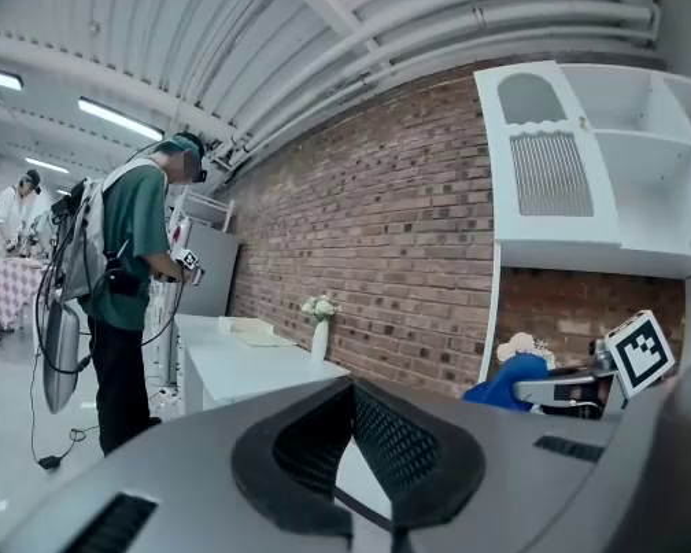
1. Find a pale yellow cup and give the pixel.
This photo doesn't show any pale yellow cup.
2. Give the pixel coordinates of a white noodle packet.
No white noodle packet in view, so I can't say.
3. between point (x=417, y=183) and the cloth @ (x=506, y=380) which is further from camera
point (x=417, y=183)
